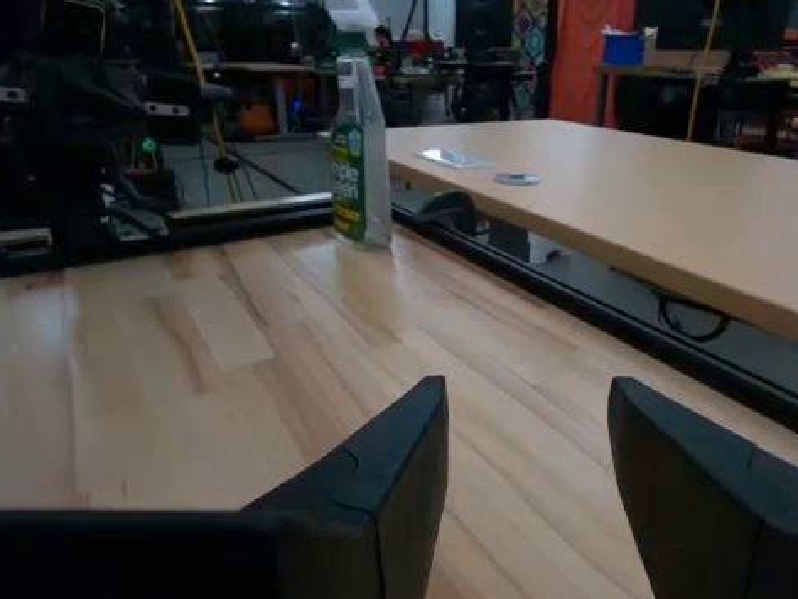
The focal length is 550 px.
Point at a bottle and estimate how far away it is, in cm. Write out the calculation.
Pixel: (358, 129)
Edge pixels: (351, 53), (364, 244)
Size in the image = √((364 − 351)² + (244 − 53)²) = 191 px
Physical size ≈ 20.9 cm
Distance = focal length × physical size ÷ size in the image = 550 × 20.9 ÷ 191 = 60.2 cm
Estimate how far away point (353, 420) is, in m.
0.36
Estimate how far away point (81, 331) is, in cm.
46.2
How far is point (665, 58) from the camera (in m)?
2.75
